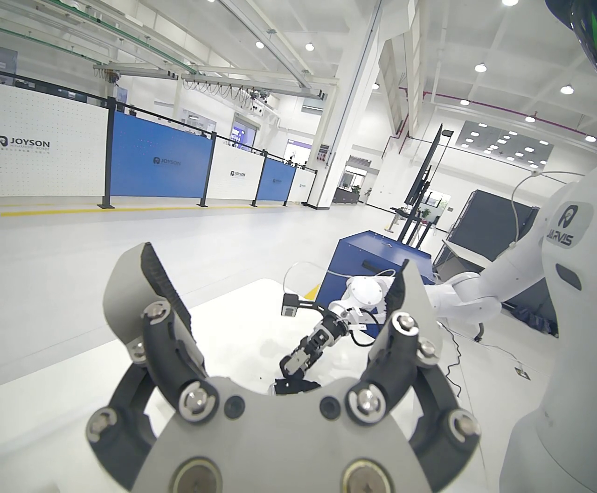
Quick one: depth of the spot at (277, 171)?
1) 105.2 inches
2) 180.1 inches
2
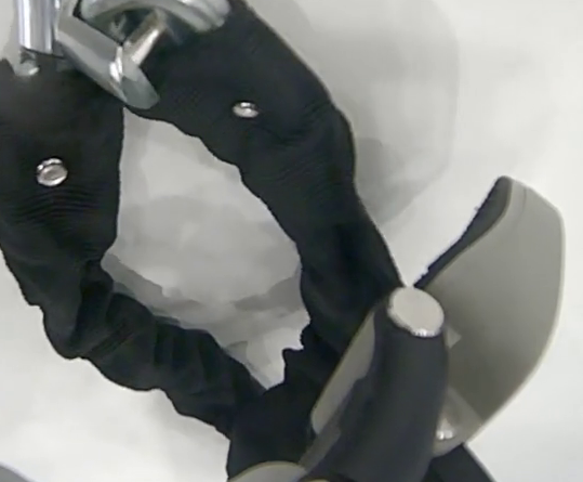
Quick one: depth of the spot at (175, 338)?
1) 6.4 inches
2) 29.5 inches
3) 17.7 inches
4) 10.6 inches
1
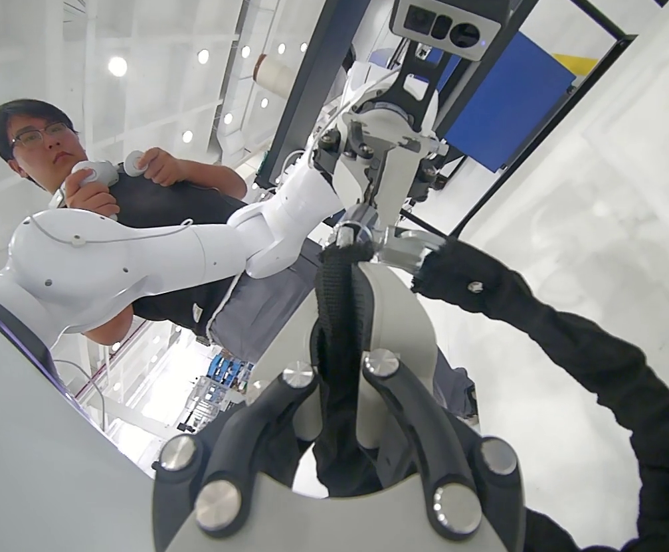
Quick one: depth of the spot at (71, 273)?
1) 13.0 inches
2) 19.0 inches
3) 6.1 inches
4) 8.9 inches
1
